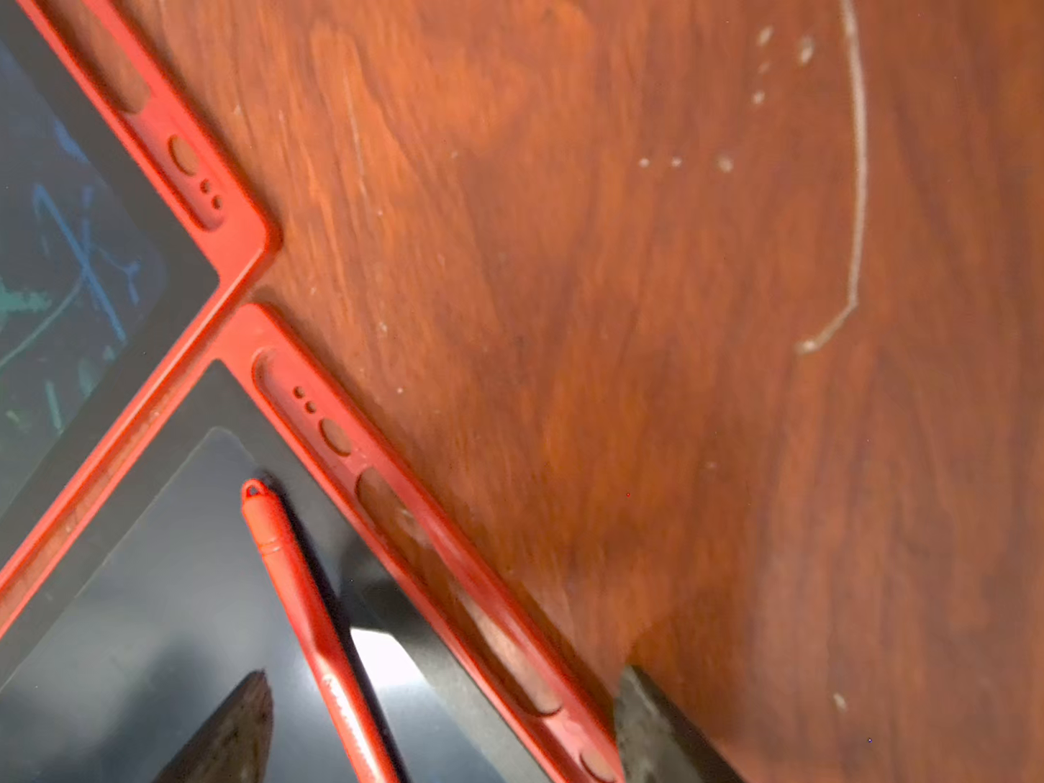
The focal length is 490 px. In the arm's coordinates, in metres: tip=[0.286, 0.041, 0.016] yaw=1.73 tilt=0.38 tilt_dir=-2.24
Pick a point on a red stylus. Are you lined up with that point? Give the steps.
Red stylus: at (328, 658)
Spot straight below the gripper: (461, 680)
Error right in the picture ≈ -0.029 m
Error up in the picture ≈ 0.002 m
Picture right, in the arm's axes = (cos(yaw), sin(yaw)) = (cos(1.73), sin(1.73)) = (-0.159, 0.987)
Picture up, in the arm's axes = (-sin(yaw), cos(yaw)) = (-0.987, -0.159)
Move = error right × picture right + error up × picture up = -0.029 × (-0.159, 0.987) + 0.002 × (-0.987, -0.159) = (0.003, -0.029) m
Target = tip + move = (0.286, 0.041) + (0.003, -0.029) = (0.289, 0.012) m
Length of the move = √(0.003² + (-0.029)²) = 0.029 m
Lined up (within 0.02 m)? 0.029 ≥ 0.02, so no
